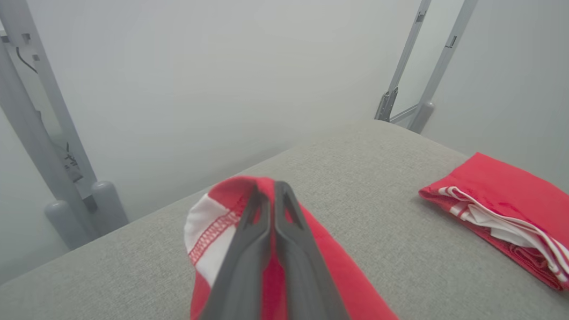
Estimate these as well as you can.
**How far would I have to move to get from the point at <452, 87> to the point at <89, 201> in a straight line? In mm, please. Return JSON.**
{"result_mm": 1059}

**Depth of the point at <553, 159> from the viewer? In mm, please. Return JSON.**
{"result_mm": 726}

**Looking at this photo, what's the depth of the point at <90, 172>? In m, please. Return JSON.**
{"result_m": 0.463}

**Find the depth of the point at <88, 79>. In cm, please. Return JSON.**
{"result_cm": 38.0}

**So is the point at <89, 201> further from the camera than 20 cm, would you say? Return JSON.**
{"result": true}

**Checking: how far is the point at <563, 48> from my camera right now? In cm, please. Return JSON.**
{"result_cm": 65.3}

